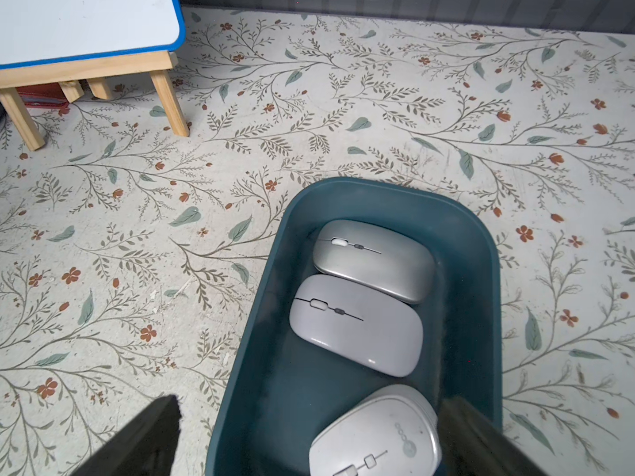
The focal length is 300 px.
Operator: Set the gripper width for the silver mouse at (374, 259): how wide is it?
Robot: 54 mm
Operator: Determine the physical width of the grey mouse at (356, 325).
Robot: 56 mm
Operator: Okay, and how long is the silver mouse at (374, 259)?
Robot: 109 mm
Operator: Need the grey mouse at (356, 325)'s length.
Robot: 109 mm
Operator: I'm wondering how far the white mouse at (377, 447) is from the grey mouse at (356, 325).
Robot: 77 mm
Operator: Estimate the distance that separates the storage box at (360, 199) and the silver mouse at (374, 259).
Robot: 52 mm
